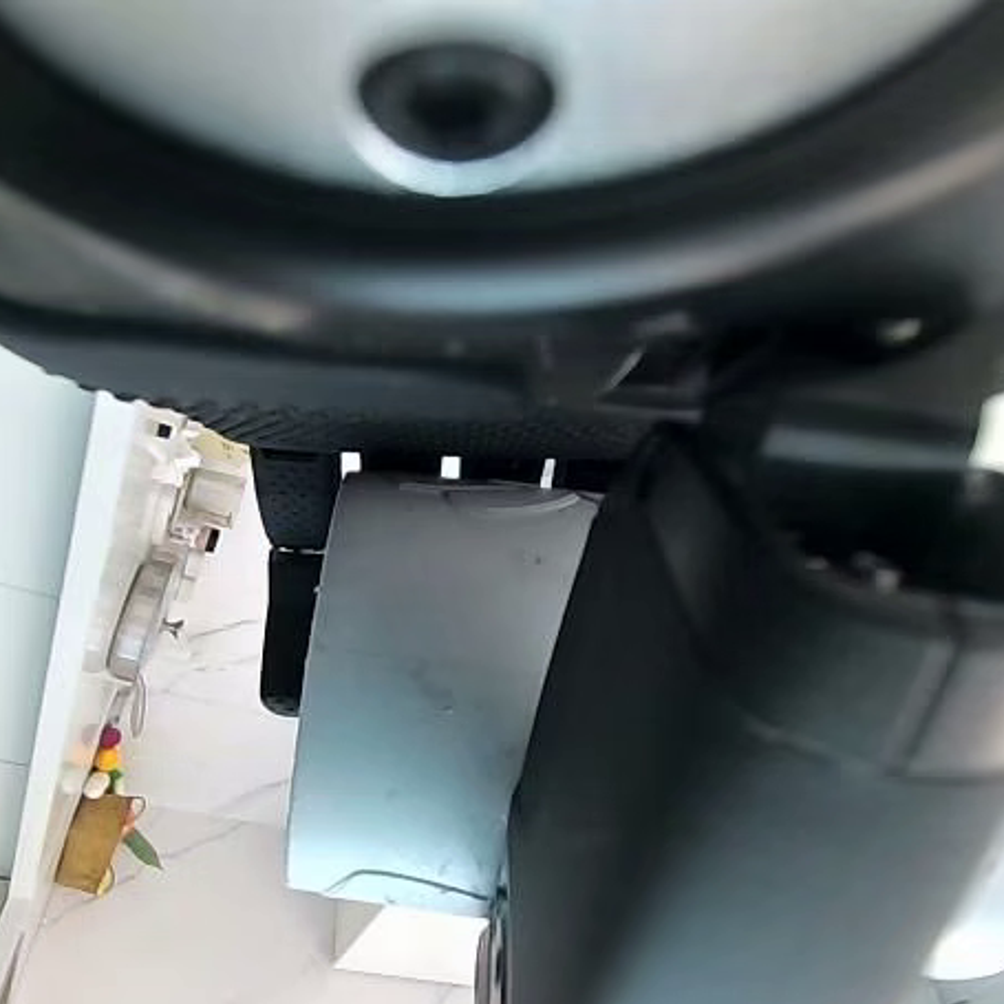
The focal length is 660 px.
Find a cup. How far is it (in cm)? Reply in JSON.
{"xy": [426, 682], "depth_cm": 9.9}
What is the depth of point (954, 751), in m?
0.041
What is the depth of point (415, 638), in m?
0.101
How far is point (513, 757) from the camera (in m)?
0.097
